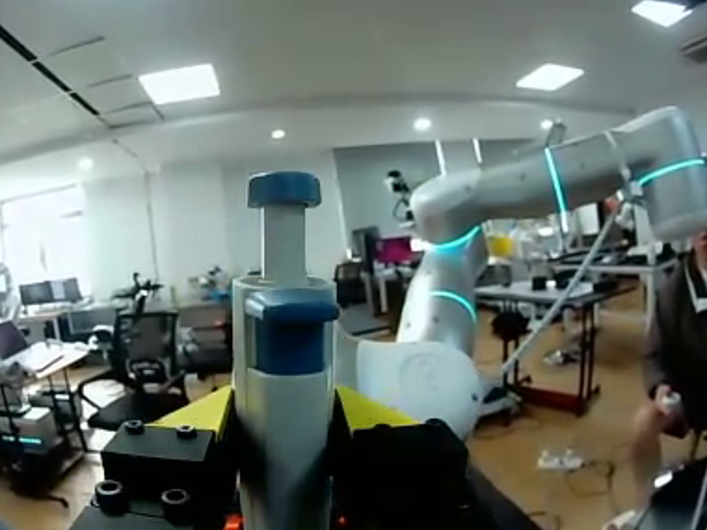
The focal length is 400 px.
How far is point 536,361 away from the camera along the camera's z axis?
123.61 inches

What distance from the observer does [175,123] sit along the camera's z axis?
3389 mm

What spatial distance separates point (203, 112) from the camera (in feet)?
11.352

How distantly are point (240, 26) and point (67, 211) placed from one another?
4.020 meters

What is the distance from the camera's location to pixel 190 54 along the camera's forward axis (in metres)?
2.342

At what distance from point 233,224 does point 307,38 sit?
118.05 inches

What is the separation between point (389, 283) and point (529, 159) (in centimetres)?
465.6

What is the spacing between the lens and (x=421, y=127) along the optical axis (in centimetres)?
496.0

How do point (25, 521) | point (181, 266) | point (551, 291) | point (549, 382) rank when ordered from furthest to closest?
1. point (181, 266)
2. point (549, 382)
3. point (551, 291)
4. point (25, 521)

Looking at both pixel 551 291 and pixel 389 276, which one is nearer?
pixel 551 291

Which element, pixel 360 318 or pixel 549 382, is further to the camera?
pixel 549 382

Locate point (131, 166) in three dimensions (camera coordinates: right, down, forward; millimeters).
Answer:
(-2797, -1254, 4342)

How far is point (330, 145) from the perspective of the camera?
5.289 metres

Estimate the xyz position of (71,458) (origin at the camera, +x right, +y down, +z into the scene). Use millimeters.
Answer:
(-1678, 1271, 1786)

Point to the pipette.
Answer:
[281, 428]

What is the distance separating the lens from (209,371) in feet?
7.646

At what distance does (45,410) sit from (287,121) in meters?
3.537

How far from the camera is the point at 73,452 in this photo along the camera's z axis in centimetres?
185.9
